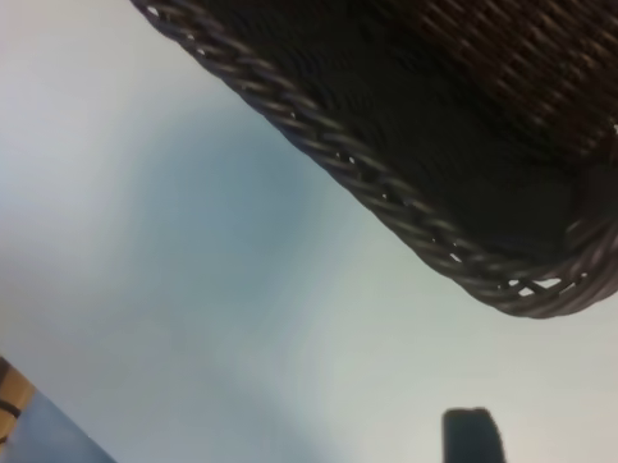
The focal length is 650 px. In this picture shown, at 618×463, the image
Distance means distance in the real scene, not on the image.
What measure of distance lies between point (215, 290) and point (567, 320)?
158 mm

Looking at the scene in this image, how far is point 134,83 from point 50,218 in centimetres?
8.4

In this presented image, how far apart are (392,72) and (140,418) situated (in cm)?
20.8

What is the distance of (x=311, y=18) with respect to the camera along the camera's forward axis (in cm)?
25.5

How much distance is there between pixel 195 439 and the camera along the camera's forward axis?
1.050 ft

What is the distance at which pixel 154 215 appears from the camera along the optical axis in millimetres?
327

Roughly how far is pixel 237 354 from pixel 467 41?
0.568 feet

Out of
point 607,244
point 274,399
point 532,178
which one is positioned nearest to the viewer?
point 607,244

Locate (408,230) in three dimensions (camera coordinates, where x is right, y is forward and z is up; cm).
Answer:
(3.2, 21.2, 0.0)

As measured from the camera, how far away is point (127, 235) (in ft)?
1.090

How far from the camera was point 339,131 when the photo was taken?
0.213m

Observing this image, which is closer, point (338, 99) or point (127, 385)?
point (338, 99)

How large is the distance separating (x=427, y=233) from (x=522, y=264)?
31 mm

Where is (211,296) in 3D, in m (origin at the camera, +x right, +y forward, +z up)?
(-0.046, 0.316, -0.031)

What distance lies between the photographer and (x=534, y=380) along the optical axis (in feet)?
0.865

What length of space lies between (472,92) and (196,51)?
0.108 m

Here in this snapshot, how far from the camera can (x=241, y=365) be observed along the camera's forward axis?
0.311 metres

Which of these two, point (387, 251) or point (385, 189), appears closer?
point (385, 189)

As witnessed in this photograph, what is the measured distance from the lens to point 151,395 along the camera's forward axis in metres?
0.329

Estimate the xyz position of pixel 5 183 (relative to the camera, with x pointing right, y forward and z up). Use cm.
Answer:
(-16.0, 35.9, 2.5)

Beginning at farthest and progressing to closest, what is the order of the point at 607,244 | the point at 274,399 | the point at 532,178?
the point at 274,399 > the point at 532,178 > the point at 607,244

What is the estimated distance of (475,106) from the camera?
0.851ft

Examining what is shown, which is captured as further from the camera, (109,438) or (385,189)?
(109,438)
